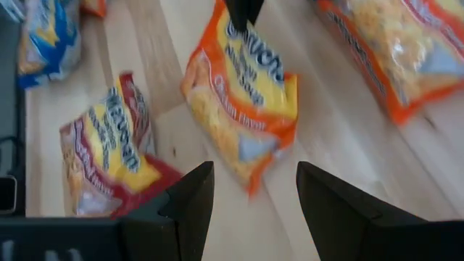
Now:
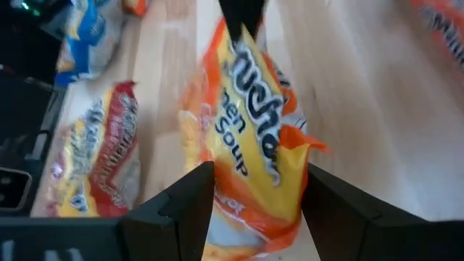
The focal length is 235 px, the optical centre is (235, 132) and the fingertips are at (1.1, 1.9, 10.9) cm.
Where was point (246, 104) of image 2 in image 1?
[256, 61]
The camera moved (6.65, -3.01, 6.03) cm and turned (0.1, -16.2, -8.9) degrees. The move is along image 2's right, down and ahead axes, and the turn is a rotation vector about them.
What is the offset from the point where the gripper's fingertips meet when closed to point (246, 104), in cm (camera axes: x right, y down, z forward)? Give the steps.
Same point in image 1: (256, 61)
Lens distortion: small
With the camera's turn undone = (256, 61) rotated by (-0.1, 16.2, 8.9) degrees = (338, 66)
Shift in x = 338 - 246 = 92 px
Pixels from centre = 338 - 235 = 103 px
Depth = (focal length · move right - pixels from centre · move ahead) / shift = (235 · 6.65 - 103 · 6.03) / 92 = (1562.75 - 621.09) / 92 = 941.66 / 92 = 10.2 cm
Right of the camera = (x - centre x) · depth / focal length = (246 - 235) · 10.2 / 235 = 0.5 cm
Down from the camera = (y - centre y) · depth / focal length = (104 - 132) · 10.2 / 235 = -1.2 cm
From the fingertips = (right, down, depth) - fingertips = (0.5, -1.2, 10.2) - (1.1, 1.9, 10.9) = (-0.6, -3.1, -0.7) cm
Is that point where the fingertips would close? no
